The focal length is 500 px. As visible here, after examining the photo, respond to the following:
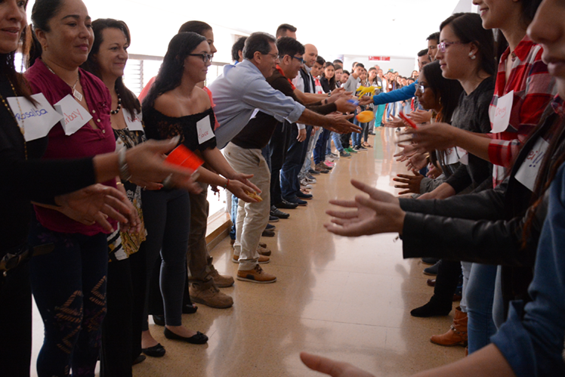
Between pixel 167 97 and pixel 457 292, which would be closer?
pixel 167 97

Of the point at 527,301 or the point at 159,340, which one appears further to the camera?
the point at 159,340

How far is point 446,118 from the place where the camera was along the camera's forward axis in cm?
308

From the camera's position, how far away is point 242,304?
3.39 m

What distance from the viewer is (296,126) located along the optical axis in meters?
6.08

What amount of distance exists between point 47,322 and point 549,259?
1568mm

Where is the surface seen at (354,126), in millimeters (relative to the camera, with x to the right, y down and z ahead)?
(540, -466, 3754)

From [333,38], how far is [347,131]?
1765 cm

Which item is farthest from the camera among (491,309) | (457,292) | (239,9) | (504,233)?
(239,9)

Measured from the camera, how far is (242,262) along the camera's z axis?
12.5 ft

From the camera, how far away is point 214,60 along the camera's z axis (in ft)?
45.0

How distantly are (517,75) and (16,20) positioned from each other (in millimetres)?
1638

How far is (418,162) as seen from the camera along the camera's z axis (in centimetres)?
262

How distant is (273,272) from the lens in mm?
4027

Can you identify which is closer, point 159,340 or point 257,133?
point 159,340

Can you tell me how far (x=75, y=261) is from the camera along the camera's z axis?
68.8 inches

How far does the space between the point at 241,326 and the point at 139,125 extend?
142cm

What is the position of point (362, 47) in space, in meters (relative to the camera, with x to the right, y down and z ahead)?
(4.06, -7.10, 25.13)

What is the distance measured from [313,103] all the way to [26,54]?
451 cm

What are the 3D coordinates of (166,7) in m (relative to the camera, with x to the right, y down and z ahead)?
(-2.24, -3.49, 9.49)

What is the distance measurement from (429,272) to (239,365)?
6.77ft

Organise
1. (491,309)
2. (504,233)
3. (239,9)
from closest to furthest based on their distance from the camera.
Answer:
1. (504,233)
2. (491,309)
3. (239,9)

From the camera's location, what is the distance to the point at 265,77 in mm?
3886
